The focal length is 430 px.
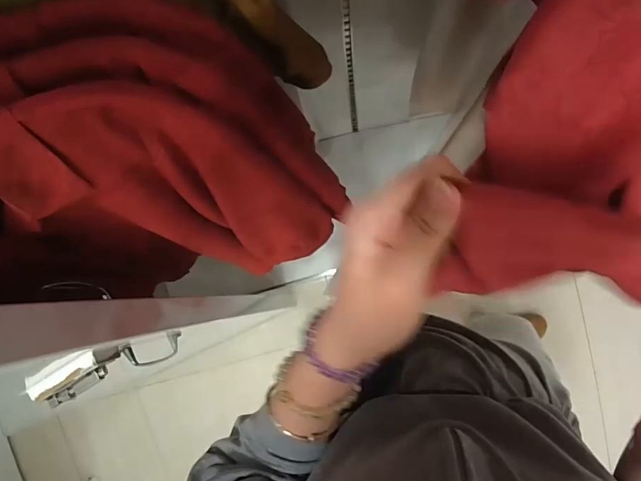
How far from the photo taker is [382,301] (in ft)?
0.626

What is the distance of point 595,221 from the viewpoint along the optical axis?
0.160 m

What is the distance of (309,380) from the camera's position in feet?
0.853

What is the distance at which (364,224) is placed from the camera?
192mm

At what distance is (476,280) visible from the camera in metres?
0.187
